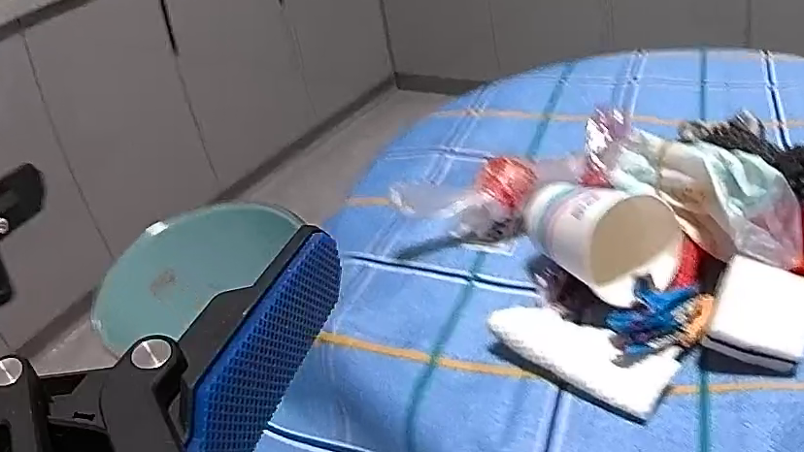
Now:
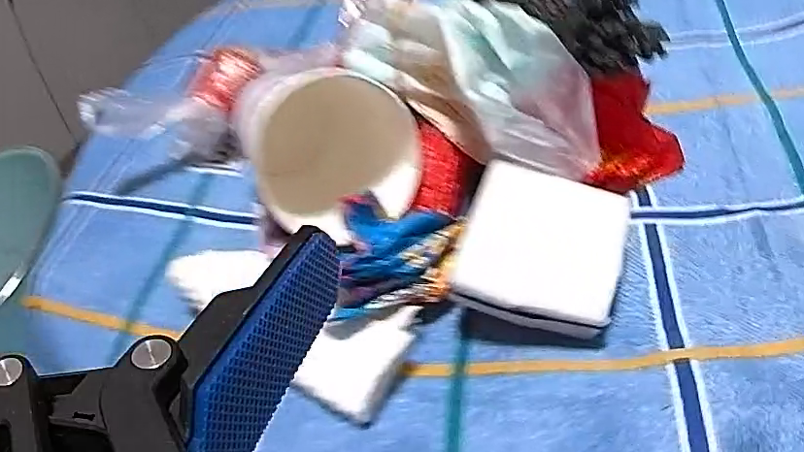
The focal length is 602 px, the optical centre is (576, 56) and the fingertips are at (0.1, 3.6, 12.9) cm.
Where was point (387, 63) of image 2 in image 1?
[648, 184]
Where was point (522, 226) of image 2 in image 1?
[757, 298]
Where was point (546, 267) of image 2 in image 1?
[769, 323]
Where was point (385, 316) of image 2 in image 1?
[658, 352]
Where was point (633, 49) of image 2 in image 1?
out of view
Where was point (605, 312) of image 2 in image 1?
[800, 354]
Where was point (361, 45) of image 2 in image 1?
[623, 167]
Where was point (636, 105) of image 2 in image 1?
out of view
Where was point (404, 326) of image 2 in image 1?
[673, 358]
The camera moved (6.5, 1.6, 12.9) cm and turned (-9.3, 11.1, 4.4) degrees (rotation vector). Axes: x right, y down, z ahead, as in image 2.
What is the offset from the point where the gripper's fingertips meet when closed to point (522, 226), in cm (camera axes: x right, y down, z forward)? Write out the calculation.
In image 1: (757, 298)
Lens distortion: too large to triangulate
Depth by eye ≈ 20.8 cm
Right of the camera ≈ -1.9 cm
Down from the camera ≈ 6.1 cm
Offset = (right, down, depth) - fingertips = (-1.9, 6.1, 20.8) - (0.1, 3.6, 12.9) = (-2.0, 2.5, 7.9) cm
Would the fingertips close on that exact spot? no
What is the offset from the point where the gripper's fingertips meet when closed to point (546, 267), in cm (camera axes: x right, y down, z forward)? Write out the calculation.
In image 1: (769, 323)
Lens distortion: too large to triangulate
Depth by eye ≈ 19.9 cm
Right of the camera ≈ -1.0 cm
Down from the camera ≈ 7.3 cm
Offset = (right, down, depth) - fingertips = (-1.0, 7.3, 19.9) - (0.1, 3.6, 12.9) = (-1.1, 3.7, 7.0) cm
Would the fingertips close on that exact spot? no
